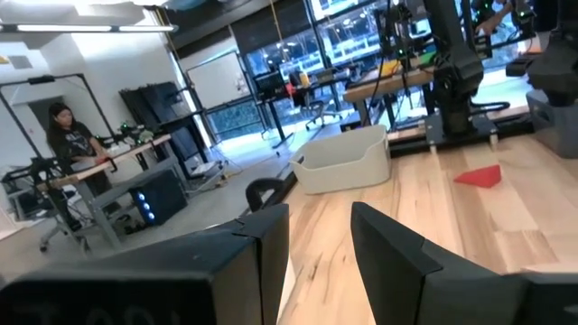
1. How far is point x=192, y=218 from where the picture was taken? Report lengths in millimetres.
It's about 3060 mm away.
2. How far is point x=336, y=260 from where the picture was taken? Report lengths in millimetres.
It's about 395 mm away.
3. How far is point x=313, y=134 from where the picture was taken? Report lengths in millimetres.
It's about 4289 mm away.
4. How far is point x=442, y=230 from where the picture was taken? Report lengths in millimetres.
It's about 378 mm away.
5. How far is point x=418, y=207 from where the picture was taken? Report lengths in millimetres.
It's about 447 mm away.
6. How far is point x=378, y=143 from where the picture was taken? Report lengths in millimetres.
It's about 539 mm away.
